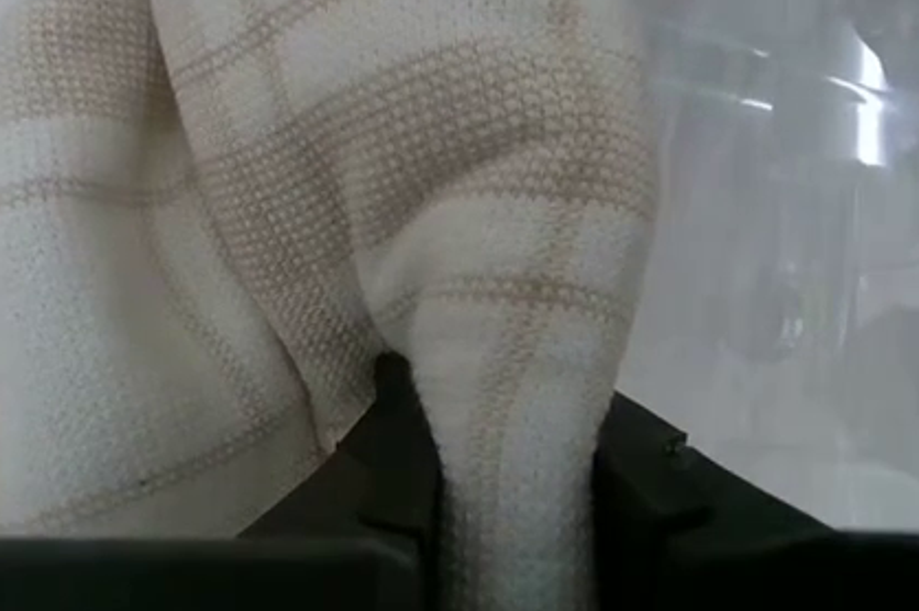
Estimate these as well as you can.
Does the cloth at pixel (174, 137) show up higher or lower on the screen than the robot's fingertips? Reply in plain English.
In the photo, the cloth at pixel (174, 137) appears higher than the robot's fingertips.
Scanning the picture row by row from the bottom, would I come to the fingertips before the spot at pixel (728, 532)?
No.
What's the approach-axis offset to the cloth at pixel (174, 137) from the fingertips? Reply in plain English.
It's 2.2 centimetres.
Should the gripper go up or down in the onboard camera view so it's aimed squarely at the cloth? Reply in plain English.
The gripper should go up.
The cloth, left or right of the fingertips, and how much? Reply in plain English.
Approximately 5.1 centimetres left.
